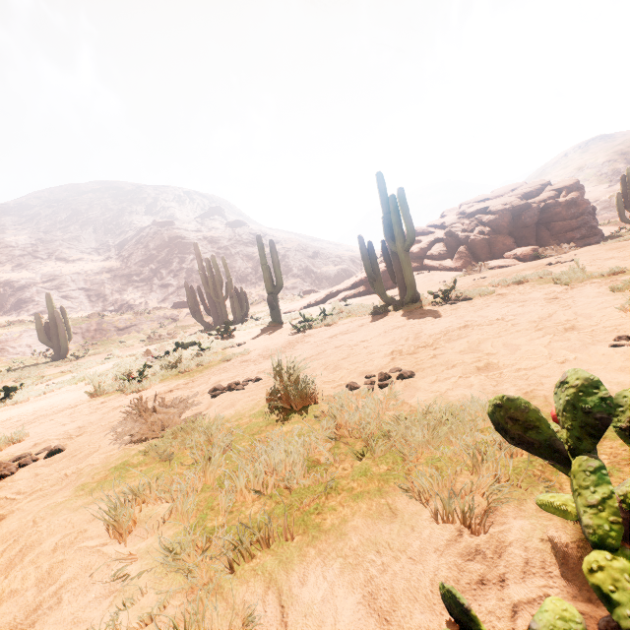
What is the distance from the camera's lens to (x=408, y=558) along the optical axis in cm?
117

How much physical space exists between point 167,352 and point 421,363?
8.11 meters

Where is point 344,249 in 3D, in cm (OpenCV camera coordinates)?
(675, -1521, 7319)

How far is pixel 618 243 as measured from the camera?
12.6 metres

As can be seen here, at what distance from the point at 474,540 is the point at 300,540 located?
0.69 meters

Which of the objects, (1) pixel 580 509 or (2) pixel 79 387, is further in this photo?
(2) pixel 79 387

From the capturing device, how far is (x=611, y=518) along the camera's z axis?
751 mm

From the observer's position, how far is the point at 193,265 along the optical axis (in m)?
52.4

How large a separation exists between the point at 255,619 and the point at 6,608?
1.19 meters

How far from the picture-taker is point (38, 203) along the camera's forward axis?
254ft

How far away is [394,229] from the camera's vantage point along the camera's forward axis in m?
8.46

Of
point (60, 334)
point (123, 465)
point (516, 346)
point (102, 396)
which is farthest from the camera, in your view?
point (60, 334)

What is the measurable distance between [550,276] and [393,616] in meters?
8.99

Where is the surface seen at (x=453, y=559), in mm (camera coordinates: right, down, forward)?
(488, 864, 1112)

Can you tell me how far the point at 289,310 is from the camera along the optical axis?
1792cm

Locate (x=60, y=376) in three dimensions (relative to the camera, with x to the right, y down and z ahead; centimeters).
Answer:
(-902, 218, 1116)

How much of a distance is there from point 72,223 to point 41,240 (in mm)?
8309

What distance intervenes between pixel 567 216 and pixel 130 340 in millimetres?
30634

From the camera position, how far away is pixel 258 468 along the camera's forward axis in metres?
1.79

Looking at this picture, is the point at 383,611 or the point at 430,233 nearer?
the point at 383,611

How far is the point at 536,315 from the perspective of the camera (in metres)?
4.36

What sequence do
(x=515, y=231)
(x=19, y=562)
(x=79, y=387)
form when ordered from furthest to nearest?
(x=515, y=231) > (x=79, y=387) > (x=19, y=562)

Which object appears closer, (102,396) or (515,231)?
(102,396)
